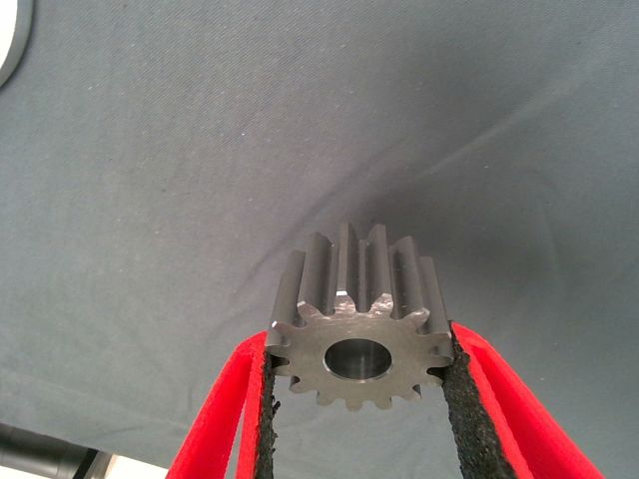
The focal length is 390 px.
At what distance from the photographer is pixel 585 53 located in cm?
13.3

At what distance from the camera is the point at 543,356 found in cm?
20.9

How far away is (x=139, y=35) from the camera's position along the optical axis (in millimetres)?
140

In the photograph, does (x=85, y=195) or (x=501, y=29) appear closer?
(x=501, y=29)

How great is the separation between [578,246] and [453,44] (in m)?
0.11

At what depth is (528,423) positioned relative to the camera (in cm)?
6.7

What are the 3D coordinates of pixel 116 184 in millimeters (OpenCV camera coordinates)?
(-92, -28, 171)

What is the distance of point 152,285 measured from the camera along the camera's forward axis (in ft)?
0.65

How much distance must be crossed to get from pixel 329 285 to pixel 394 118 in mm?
91

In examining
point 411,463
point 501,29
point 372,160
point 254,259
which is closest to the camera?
point 501,29

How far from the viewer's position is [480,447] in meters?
0.07

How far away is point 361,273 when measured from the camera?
85mm

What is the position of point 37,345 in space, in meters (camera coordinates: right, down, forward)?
(-0.170, 0.059, 0.227)

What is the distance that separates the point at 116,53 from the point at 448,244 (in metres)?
0.16

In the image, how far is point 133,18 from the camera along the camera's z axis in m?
0.14

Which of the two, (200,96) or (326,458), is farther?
(326,458)

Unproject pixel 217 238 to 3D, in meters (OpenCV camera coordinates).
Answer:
(-0.049, -0.004, 0.182)

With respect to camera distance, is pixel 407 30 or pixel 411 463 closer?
pixel 407 30

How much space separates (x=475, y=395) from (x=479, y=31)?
4.80 inches

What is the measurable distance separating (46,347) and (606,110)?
306mm

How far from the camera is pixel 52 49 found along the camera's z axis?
5.65 inches

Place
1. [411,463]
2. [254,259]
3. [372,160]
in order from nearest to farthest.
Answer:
1. [372,160]
2. [254,259]
3. [411,463]

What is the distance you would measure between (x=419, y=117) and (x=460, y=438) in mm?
114
